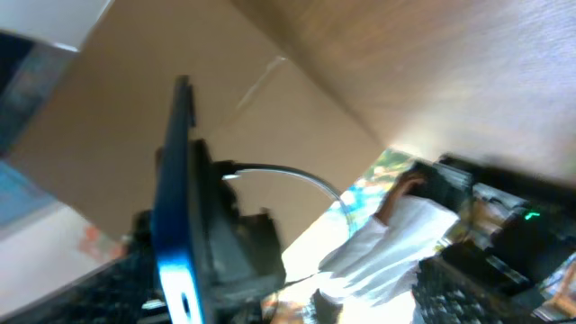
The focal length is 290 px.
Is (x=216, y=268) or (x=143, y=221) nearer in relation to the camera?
(x=216, y=268)

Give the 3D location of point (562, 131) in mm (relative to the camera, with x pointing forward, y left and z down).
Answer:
(229, -219, -23)

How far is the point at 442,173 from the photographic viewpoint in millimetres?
483

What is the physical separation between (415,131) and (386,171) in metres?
2.218

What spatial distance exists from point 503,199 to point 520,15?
262 mm

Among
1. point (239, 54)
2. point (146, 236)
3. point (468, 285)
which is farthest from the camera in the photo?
point (239, 54)

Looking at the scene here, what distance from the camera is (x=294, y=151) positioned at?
850mm

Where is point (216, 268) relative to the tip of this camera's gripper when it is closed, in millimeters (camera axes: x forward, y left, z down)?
(74, 40, 27)

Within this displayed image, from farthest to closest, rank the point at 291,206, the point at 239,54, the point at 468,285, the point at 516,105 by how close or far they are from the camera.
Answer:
the point at 291,206 > the point at 239,54 > the point at 516,105 > the point at 468,285

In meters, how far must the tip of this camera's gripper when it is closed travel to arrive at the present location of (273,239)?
0.121

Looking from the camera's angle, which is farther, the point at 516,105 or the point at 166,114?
the point at 166,114

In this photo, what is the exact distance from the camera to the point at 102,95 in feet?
2.538

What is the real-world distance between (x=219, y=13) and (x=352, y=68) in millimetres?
439

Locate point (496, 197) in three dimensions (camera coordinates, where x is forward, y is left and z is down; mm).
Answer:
(366, -266, 46)

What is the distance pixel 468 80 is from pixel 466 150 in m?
0.177

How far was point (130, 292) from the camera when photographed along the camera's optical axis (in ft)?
0.277

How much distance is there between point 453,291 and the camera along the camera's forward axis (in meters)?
0.076

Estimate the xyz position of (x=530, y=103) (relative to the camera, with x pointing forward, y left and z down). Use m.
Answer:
(0.229, -0.194, -0.045)

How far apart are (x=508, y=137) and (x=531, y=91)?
9.4cm

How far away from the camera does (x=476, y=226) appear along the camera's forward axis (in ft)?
1.396

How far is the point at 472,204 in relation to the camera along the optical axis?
0.427 meters

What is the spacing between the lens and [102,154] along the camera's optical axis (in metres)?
0.808

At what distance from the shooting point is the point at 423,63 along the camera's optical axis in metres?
0.300

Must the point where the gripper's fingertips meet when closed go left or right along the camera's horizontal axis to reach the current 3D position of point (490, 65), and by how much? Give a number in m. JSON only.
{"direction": "right", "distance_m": 0.160}

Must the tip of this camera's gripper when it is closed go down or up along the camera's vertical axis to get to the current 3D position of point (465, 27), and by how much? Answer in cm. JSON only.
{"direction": "up", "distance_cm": 13.3}

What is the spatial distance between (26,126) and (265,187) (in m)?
0.682

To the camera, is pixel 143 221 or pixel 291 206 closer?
pixel 143 221
